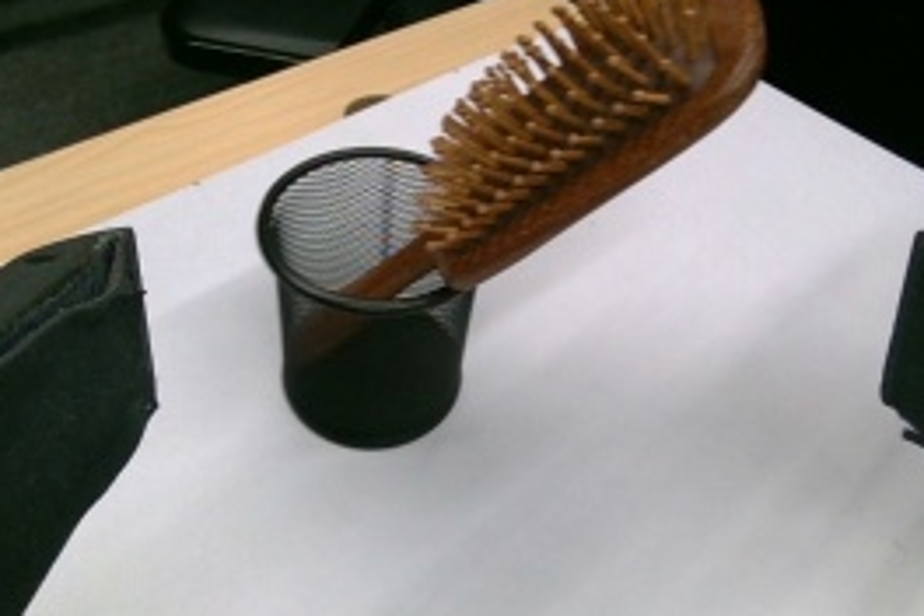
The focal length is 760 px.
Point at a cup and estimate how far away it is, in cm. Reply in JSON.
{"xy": [365, 313], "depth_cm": 26.1}
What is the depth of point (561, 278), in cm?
41.6
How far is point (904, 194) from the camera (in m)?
0.503
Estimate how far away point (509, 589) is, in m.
0.297
